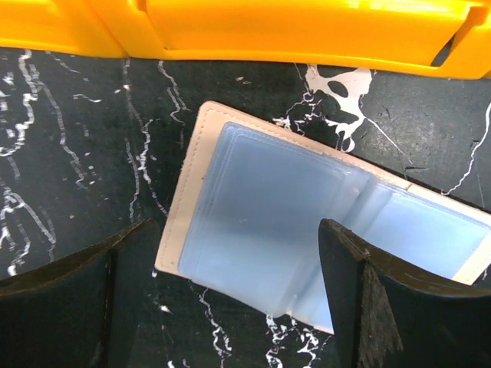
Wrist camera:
Checking: how far is the tray @ [296, 31] from my camera right now?
(1) 7 inches
(2) 4 inches
(2)
Is the closest approach of the TCP's axis to the tray @ [296, 31] within 2 inches?
(1) No
(2) Yes
(1)
